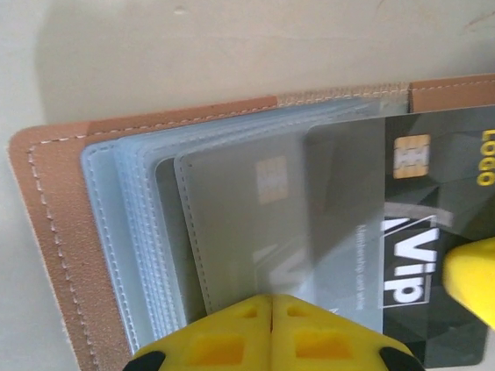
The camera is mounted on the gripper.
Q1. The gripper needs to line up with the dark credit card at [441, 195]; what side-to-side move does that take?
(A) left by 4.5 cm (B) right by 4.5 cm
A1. (B) right by 4.5 cm

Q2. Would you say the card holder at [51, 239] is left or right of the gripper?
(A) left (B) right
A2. (A) left

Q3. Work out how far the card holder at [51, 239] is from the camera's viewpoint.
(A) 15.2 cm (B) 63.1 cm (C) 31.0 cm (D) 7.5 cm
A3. (D) 7.5 cm

